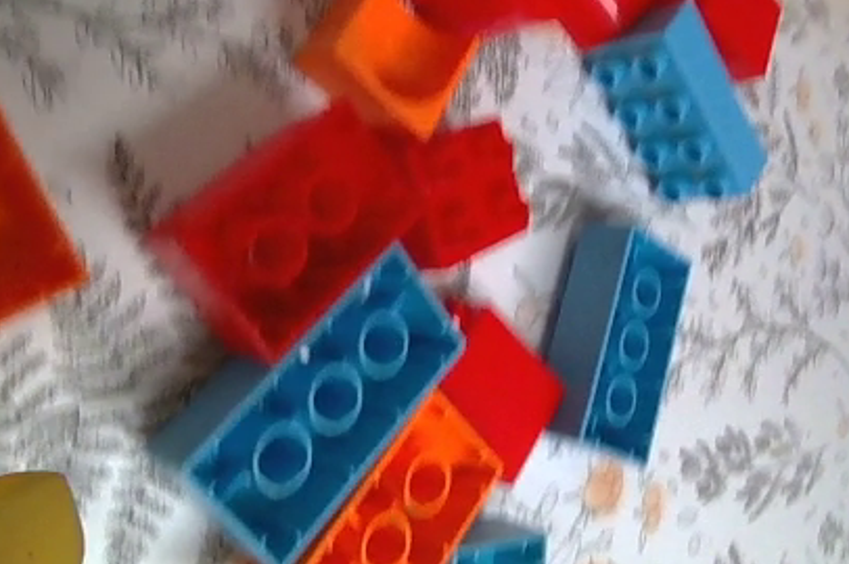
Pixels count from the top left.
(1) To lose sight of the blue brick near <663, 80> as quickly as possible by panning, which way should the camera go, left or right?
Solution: left
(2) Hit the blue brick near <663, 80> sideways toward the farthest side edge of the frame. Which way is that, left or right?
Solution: left
